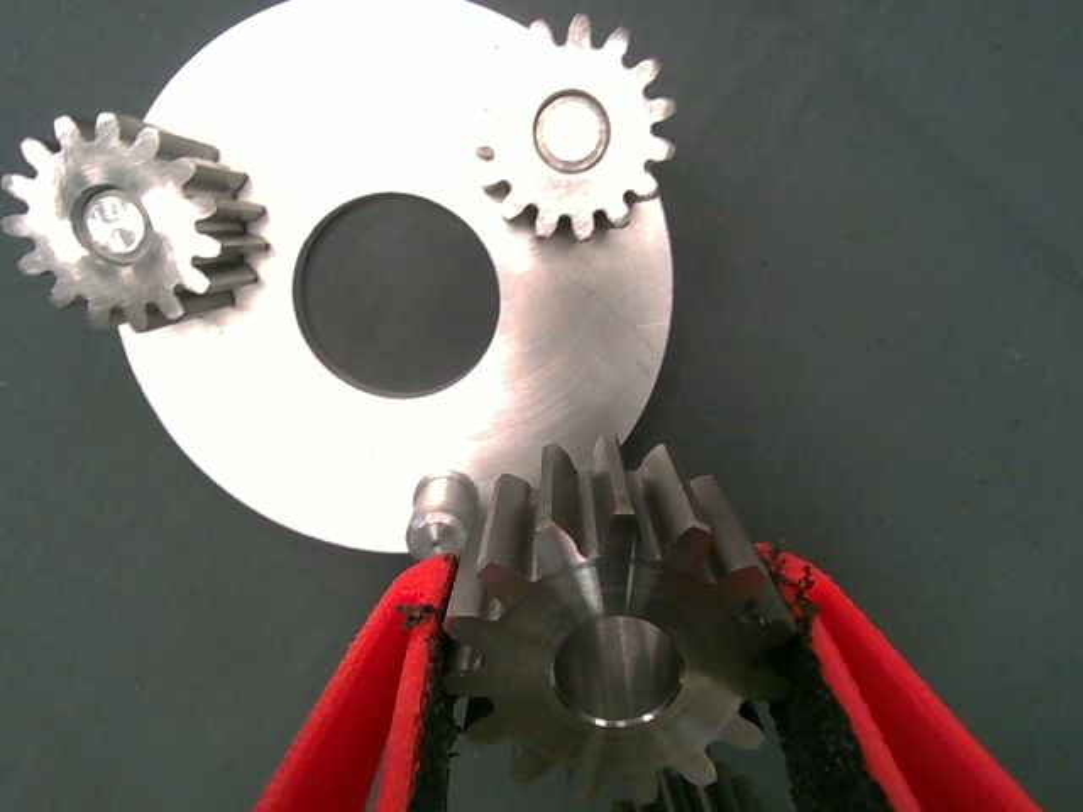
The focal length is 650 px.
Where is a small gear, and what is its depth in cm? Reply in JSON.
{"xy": [137, 220], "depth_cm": 12.7}
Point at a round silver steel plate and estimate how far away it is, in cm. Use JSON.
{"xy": [344, 100], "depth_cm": 14.6}
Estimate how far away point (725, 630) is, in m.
0.076
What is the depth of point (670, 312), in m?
0.164
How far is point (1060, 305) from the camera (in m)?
0.177
